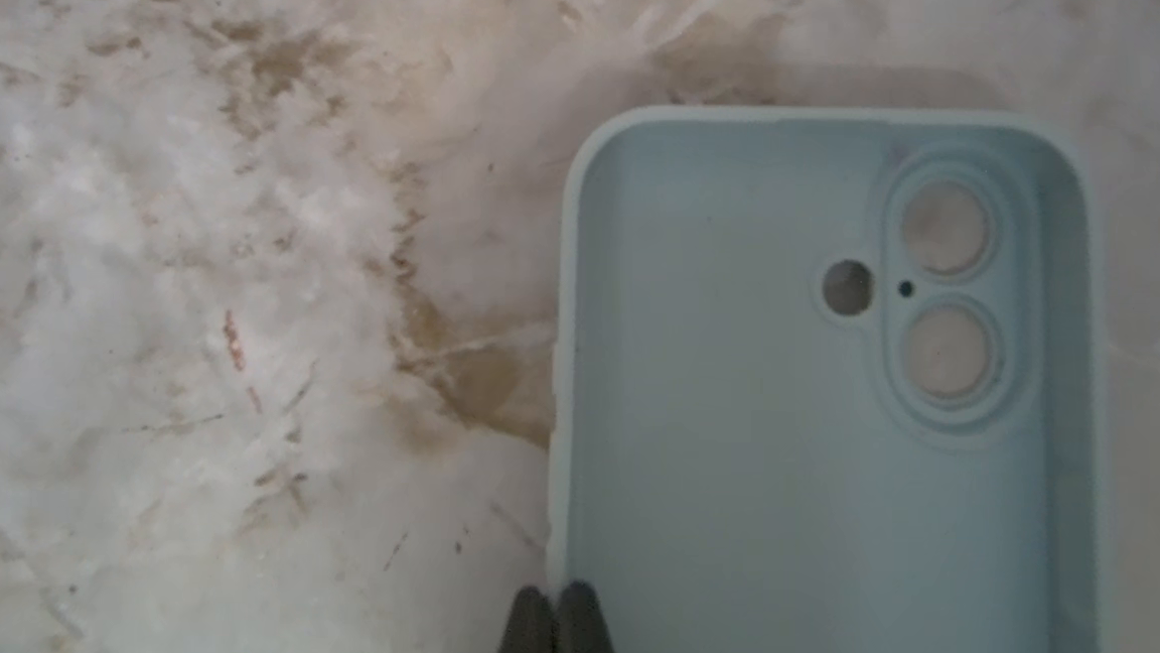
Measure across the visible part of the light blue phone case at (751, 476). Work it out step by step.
Real size ≈ 8.3 cm
Edge pixels: (550, 476), (1104, 476)
Size in the image = 1104 - 550 = 554 px
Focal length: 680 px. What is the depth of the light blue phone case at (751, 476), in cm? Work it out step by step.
Depth = focal length × real size / size in the image = 680 × 8.3 / 554 = 10.2 cm
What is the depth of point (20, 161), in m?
0.119
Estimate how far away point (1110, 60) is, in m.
0.106
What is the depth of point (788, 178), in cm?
10.7
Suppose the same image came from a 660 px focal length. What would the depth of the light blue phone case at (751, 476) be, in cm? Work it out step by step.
Depth = focal length × real size / size in the image = 660 × 8.3 / 554 = 9.9 cm
